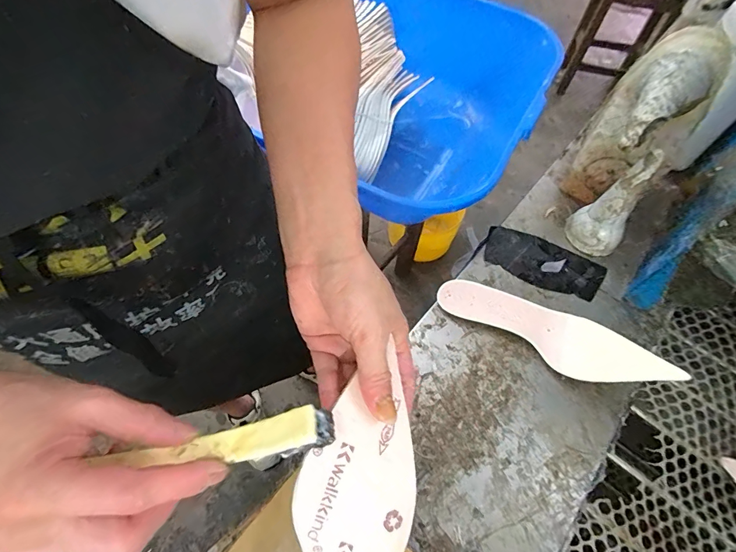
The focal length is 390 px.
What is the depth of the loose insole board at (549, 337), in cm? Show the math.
Endpoints: (436, 295), (688, 379)
Physical size ≈ 30.4 cm
Apparent size = sqrt((688 - 436)^2 + (379 - 295)^2) = 266 px
Depth = focal length * physical size / apparent size = 390 * 30.4 / 266 = 44.6 cm
